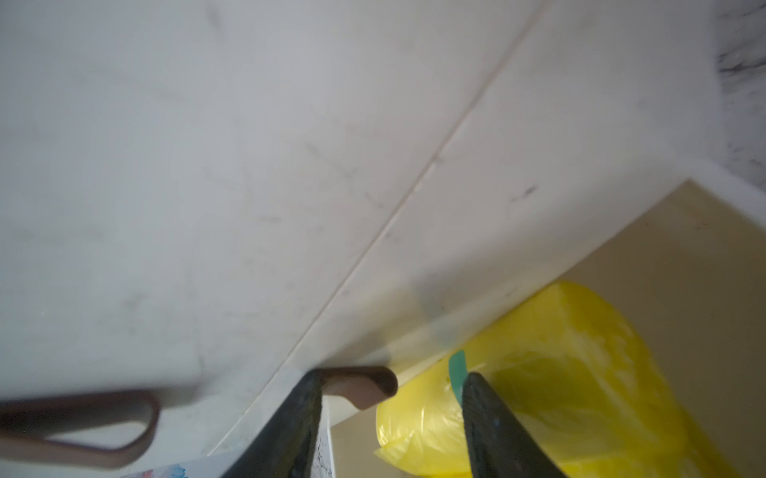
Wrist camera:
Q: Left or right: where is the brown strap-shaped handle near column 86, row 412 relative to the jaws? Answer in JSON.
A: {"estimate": "left"}
